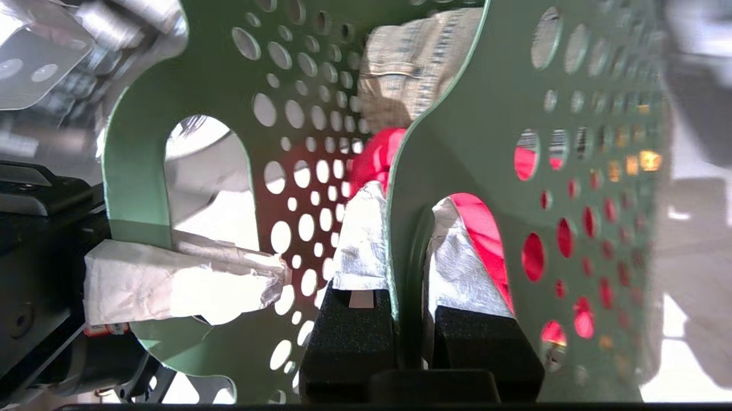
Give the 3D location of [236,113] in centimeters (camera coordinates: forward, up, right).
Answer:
(18.9, 4.9, -6.8)

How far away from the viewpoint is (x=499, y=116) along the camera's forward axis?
0.390ft

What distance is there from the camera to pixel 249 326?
0.624ft

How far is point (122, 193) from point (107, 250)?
0.025m

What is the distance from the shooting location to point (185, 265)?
14.3 cm

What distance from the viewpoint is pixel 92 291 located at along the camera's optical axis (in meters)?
0.144

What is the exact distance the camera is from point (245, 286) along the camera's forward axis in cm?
15.0

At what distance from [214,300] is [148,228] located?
40 millimetres

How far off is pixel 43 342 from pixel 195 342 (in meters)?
0.054

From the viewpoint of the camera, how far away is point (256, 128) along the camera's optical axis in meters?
0.198

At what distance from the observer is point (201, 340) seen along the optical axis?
17.1 centimetres

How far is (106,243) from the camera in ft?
0.489

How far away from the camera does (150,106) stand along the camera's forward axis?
0.492 ft

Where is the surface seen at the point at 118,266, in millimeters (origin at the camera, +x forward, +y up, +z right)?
(143, -23, -98)

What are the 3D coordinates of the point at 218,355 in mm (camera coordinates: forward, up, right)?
(178, -72, -73)

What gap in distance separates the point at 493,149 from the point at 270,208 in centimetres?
13.2

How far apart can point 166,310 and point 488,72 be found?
0.144m
